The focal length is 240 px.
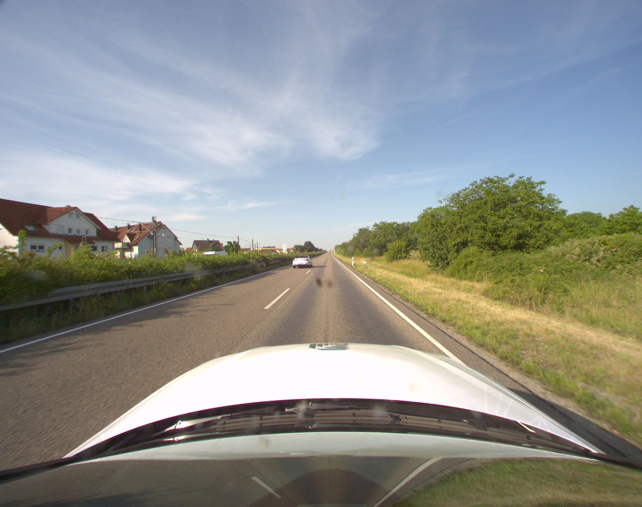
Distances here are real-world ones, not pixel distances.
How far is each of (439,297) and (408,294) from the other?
99cm

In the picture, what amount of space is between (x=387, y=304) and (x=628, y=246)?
16900 millimetres

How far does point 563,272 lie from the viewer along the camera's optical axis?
13206 mm

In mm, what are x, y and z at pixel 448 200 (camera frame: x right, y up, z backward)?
(16288, 6674, -31720)

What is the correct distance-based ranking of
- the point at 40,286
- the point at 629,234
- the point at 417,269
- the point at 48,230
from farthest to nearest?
1. the point at 48,230
2. the point at 417,269
3. the point at 629,234
4. the point at 40,286

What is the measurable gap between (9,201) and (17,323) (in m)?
50.4

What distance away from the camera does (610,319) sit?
20.6 feet

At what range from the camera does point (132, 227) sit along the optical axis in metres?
63.5

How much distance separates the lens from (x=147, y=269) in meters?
9.07

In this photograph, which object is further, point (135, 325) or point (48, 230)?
point (48, 230)

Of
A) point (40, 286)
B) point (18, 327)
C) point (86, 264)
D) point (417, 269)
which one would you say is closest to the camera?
point (18, 327)

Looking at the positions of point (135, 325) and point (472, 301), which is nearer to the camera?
point (135, 325)

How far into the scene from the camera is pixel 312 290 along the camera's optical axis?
987 centimetres

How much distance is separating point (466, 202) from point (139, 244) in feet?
220

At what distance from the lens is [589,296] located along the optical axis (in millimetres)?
10079

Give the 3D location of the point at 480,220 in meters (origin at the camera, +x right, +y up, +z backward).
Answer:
(17.71, 3.60, -27.40)

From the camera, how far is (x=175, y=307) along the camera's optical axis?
7.05 metres

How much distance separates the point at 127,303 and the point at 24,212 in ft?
159

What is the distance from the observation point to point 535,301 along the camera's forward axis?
797 centimetres

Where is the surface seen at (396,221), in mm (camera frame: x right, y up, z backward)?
(21424, 9131, -72450)

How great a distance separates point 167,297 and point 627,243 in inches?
959

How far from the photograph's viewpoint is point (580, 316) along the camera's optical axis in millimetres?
6514

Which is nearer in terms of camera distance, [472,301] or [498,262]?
[472,301]
